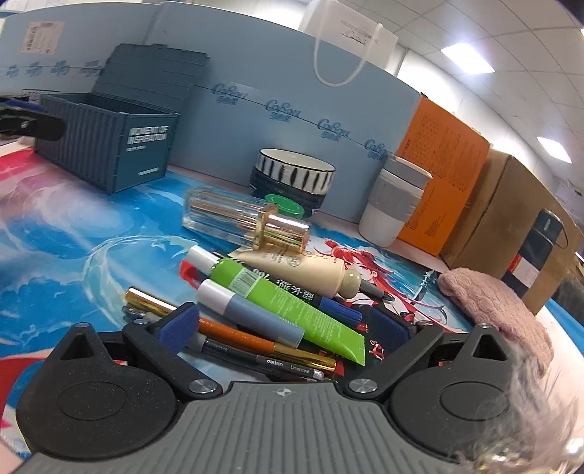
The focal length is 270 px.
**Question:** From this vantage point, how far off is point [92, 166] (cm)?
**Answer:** 25.2

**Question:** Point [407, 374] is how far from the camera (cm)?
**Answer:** 6.3

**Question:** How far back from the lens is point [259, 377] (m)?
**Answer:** 0.148

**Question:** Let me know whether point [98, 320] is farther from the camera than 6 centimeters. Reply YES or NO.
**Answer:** YES

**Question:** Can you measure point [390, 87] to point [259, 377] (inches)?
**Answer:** 17.7

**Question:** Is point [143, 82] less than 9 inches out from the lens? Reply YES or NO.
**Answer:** NO

